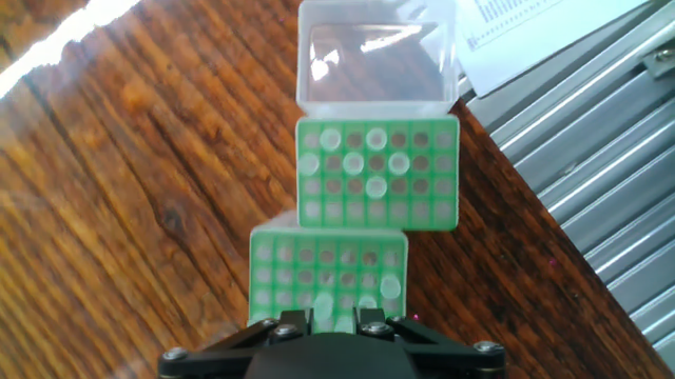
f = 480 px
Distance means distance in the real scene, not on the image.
The segment joining the spot at column 256, row 191 and the spot at column 534, row 167 has a length of 29 cm.
The spot at column 553, row 188 lies at roughly 49 cm from the camera.
Measured from the camera, the spot at column 138, row 250 is 53 cm away.
Seen from the camera, the spot at column 176, row 127 lies at a depth of 51 cm.
The 3D distance between the spot at column 245, row 120 and the spot at column 5, row 315 comes to 36 cm.
